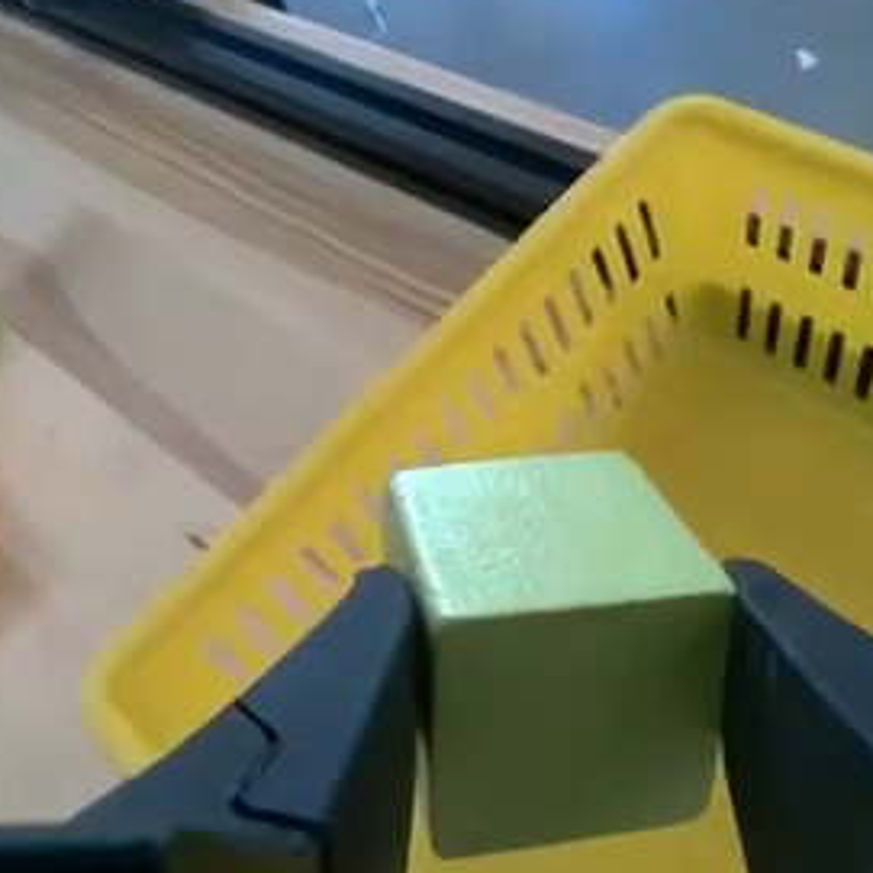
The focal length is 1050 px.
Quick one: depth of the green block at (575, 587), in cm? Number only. 9.3
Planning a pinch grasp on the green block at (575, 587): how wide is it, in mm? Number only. 27
